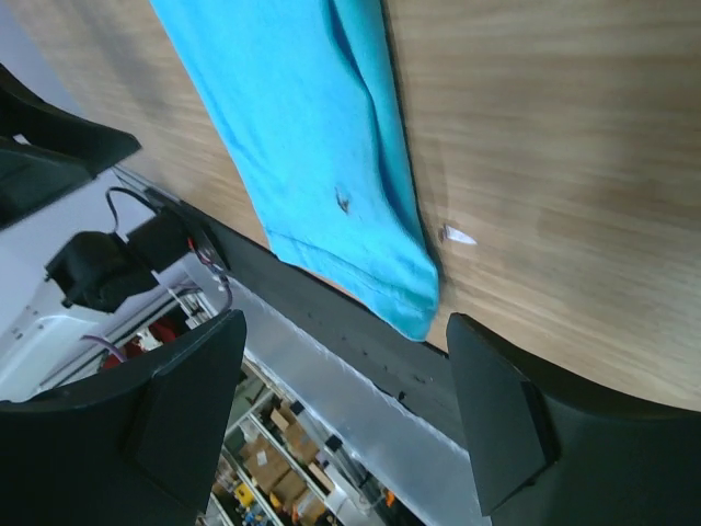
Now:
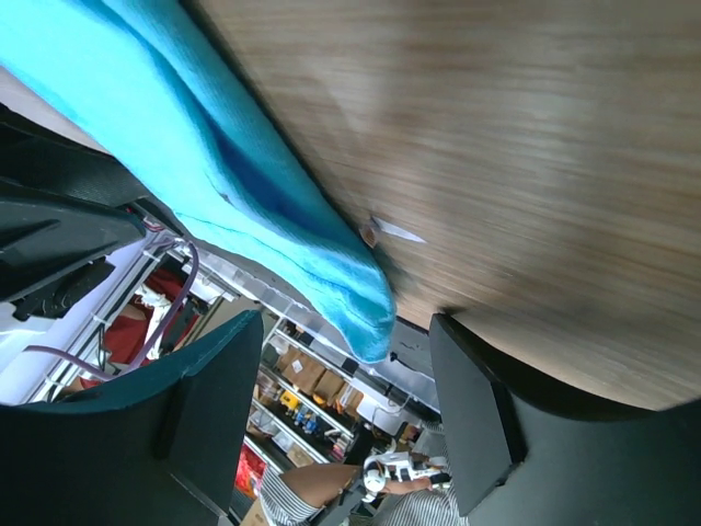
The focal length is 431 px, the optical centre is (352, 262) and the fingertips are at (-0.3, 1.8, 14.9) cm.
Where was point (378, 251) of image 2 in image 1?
[437, 260]
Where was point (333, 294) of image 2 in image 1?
[391, 294]
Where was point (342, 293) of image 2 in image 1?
[399, 293]
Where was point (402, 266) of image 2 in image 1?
[450, 273]
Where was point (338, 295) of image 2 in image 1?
[395, 294]
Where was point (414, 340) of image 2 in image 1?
[429, 371]
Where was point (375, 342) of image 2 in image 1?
[420, 323]
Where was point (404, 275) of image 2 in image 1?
[449, 282]
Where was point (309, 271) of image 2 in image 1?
[375, 277]
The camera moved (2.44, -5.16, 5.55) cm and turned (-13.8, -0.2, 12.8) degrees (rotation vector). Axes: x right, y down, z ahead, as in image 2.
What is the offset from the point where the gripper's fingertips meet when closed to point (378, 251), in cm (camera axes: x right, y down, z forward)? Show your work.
Match in image 1: (437, 260)
Lens distortion: small
With the camera's turn undone = (437, 260) rotated by (13.8, 0.2, -12.8) degrees = (427, 135)
Shift in y = 135 - 251 = -116 px
Pixels from centre = 135 - 262 = -127 px
Depth = (focal length * move down - pixels from centre * move ahead) / shift = (431 * (-5.16) - (-127) * 5.55) / (-116) = (-2223.96 - (-704.85)) / (-116) = -1519.11 / (-116) = 13.1 cm
Right of the camera = (x - centre x) * depth / focal length = (378 - 352) * 13.1 / 431 = 0.8 cm
Down from the camera = (y - centre y) * depth / focal length = (251 - 262) * 13.1 / 431 = -0.3 cm
Offset = (right, down, depth) - fingertips = (0.8, -0.3, 13.1) - (-0.3, 1.8, 14.9) = (1.1, -2.1, -1.8) cm
Between the fingers? no
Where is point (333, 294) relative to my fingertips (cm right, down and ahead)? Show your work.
Match in image 1: (391, 294)
Lens distortion: small
With the camera's turn undone = (391, 294) rotated by (13.8, 0.2, -12.8) degrees = (388, 180)
Shift in y = 180 - 294 = -114 px
Pixels from centre = 180 - 262 = -82 px
Depth = (focal length * move down - pixels from centre * move ahead) / shift = (431 * (-5.16) - (-82) * 5.55) / (-114) = (-2223.96 - (-455.1)) / (-114) = -1768.86 / (-114) = 15.5 cm
Right of the camera = (x - centre x) * depth / focal length = (333 - 352) * 15.5 / 431 = -0.7 cm
Down from the camera = (y - centre y) * depth / focal length = (294 - 262) * 15.5 / 431 = 1.2 cm
Offset = (right, down, depth) - fingertips = (-0.7, 1.2, 15.5) - (-0.3, 1.8, 14.9) = (-0.4, -0.6, 0.6) cm
Between the fingers? maybe
